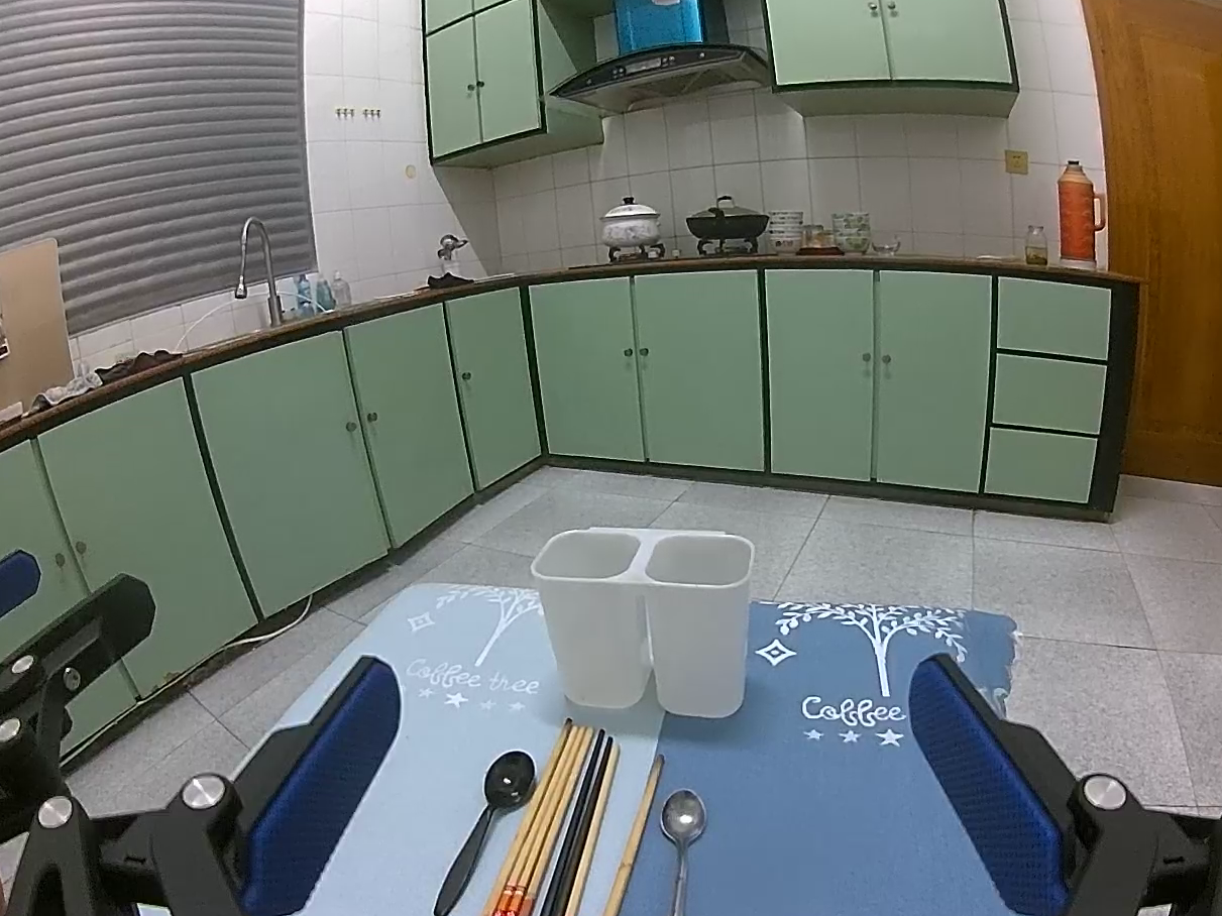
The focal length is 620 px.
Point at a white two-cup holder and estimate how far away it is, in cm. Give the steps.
Pixel: (645, 630)
Endpoints: (543, 616), (750, 626)
Size in the image = √((750 - 543)² + (626 - 616)²) = 207 px
Actual size ≈ 14.6 cm
Distance from the camera = focal length · actual size / size in the image = 620 · 14.6 / 207 = 43.7 cm
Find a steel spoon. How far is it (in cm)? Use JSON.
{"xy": [677, 892], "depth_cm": 30.1}
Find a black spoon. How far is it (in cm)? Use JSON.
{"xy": [485, 826], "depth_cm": 34.5}
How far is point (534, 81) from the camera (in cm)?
198.5
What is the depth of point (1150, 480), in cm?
186.8
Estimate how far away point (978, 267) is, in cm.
153.5
